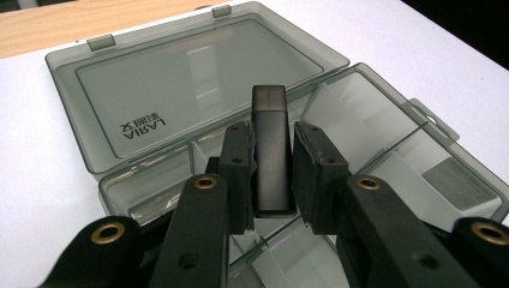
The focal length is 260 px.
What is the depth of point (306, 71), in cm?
22.8
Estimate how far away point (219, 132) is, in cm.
15.9
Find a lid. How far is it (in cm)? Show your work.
Pixel: (156, 81)
Endpoints: (69, 116), (299, 29)
Size in pixels = √((299 - 69)² + (116 - 29)²) = 246 px
Physical size ≈ 20.2 cm
Distance = focal length × physical size / size in pixels = 260 × 20.2 / 246 = 21.3 cm
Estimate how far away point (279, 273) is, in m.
0.11
